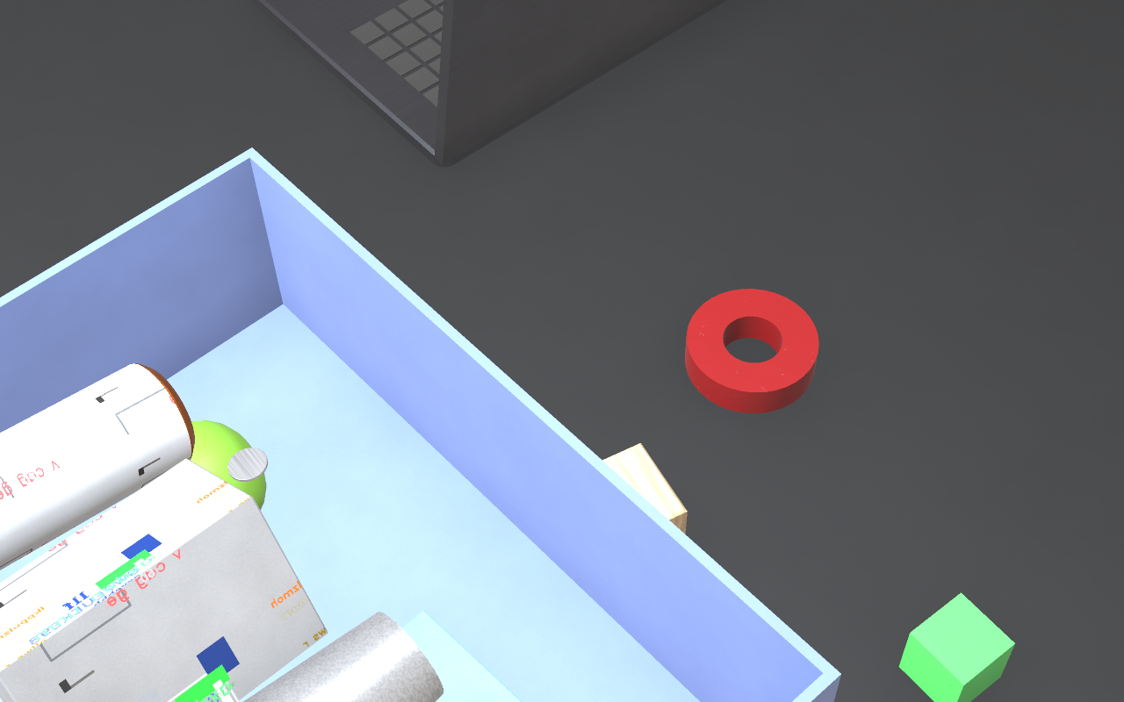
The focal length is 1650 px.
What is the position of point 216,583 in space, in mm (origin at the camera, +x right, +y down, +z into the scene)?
(-142, 95, 678)

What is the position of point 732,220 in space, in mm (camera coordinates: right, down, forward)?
(100, -76, 968)

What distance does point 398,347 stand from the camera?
824 mm

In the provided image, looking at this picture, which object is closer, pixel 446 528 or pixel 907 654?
pixel 907 654

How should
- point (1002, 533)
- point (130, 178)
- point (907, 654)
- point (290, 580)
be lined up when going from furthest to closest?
point (130, 178) → point (1002, 533) → point (907, 654) → point (290, 580)

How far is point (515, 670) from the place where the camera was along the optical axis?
0.788 meters

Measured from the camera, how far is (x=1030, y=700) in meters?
0.779

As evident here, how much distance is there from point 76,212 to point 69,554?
1.103 feet

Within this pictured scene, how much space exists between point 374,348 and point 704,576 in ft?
0.798

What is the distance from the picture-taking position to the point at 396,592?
81.5cm

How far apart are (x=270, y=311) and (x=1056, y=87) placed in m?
0.506

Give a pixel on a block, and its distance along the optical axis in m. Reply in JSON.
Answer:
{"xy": [956, 653], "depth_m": 0.757}

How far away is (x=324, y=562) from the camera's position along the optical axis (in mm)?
826

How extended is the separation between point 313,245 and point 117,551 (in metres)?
0.213

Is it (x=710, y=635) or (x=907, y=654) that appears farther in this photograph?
(x=907, y=654)

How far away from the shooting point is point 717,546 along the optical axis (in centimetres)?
83.3

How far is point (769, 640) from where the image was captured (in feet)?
2.228

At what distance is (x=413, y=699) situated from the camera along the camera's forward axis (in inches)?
27.47
